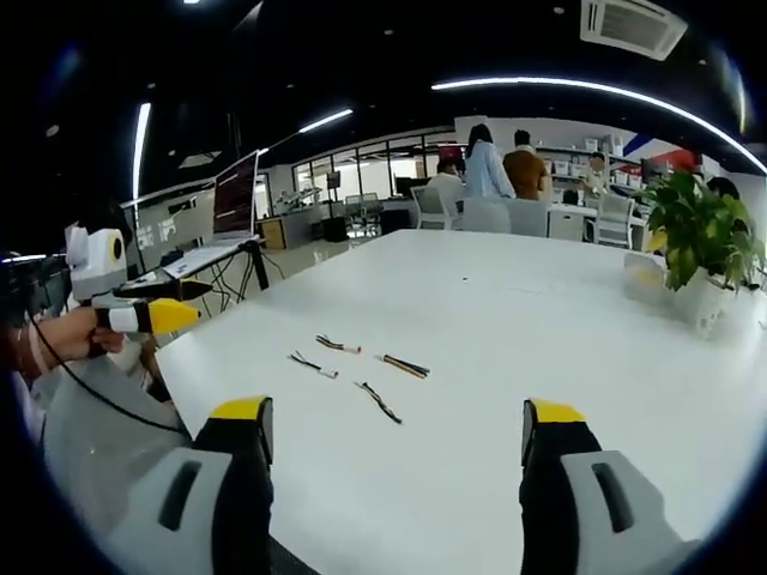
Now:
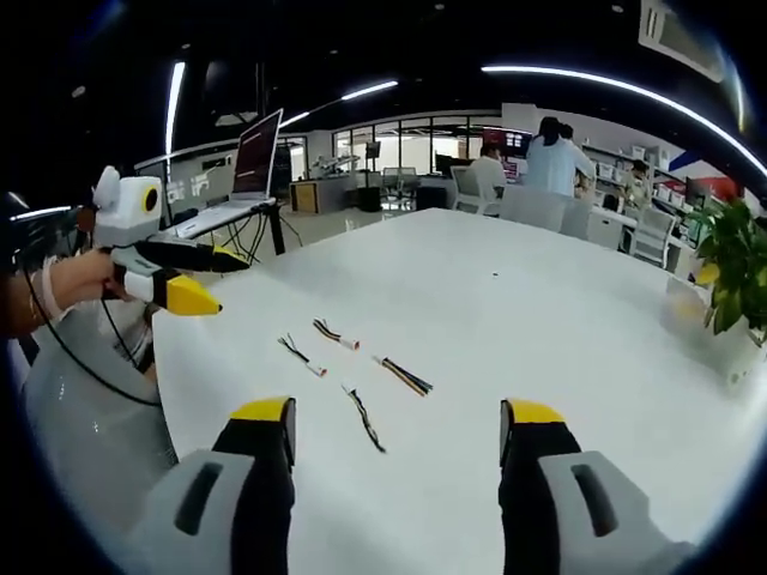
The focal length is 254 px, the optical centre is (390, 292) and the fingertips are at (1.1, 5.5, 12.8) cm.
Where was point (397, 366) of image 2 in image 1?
[397, 359]
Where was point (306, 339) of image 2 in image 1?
[313, 352]
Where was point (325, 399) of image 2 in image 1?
[342, 394]
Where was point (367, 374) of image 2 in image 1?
[372, 369]
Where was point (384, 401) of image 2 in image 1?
[392, 387]
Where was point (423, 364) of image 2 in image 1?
[418, 355]
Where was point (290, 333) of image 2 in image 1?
[298, 350]
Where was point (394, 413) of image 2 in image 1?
[403, 394]
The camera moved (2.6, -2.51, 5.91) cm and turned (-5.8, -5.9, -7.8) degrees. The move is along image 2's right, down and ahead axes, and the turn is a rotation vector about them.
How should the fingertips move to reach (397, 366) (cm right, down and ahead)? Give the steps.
Same point in image 1: (397, 359)
Lens distortion: small
With the camera's turn undone = (397, 359) rotated by (5.8, 5.9, 7.8) degrees = (416, 335)
Parallax in y = 335 - 366 = -31 px
Pixels from centre = 335 - 292 = 43 px
Depth = (focal length * move down - pixels from centre * move ahead) / parallax = (254 * (-2.51) - 43 * 5.91) / (-31) = (-637.54 - 254.13) / (-31) = -891.67 / (-31) = 28.8 cm
Right of the camera: about 0.8 cm
Down from the camera: about 8.7 cm
Offset = (right, down, depth) - fingertips = (0.8, 8.7, 28.8) - (1.1, 5.5, 12.8) = (-0.3, 3.2, 16.0) cm
Would closing now pinch that exact spot? no
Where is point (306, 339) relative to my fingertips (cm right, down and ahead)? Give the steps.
Same point in image 1: (313, 352)
Lens distortion: small
With the camera's turn undone = (313, 352) rotated by (5.8, 5.9, 7.8) degrees = (336, 316)
Parallax in x = 336 - 306 = 30 px
Pixels from centre = 336 - 390 = -54 px
Depth = (focal length * move right - pixels from centre * move ahead) / parallax = (254 * 2.6 - (-54) * 5.91) / 30 = (660.4 - (-319.14)) / 30 = 979.54 / 30 = 32.7 cm
Right of the camera: about -11.5 cm
Down from the camera: about 6.4 cm
Offset = (right, down, depth) - fingertips = (-11.5, 6.4, 32.7) - (1.1, 5.5, 12.8) = (-12.6, 0.9, 19.9) cm
Would closing now pinch that exact spot? no
